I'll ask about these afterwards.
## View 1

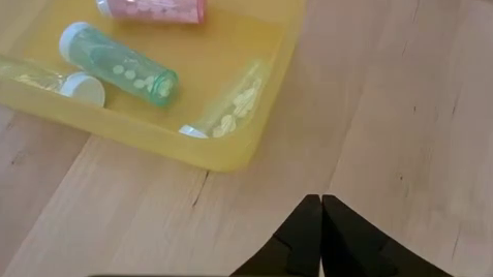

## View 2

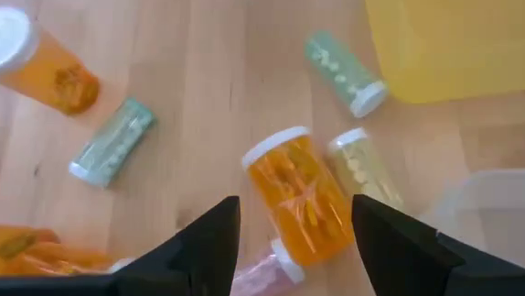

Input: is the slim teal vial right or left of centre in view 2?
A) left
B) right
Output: B)
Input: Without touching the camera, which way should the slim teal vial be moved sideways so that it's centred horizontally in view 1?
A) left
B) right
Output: B)
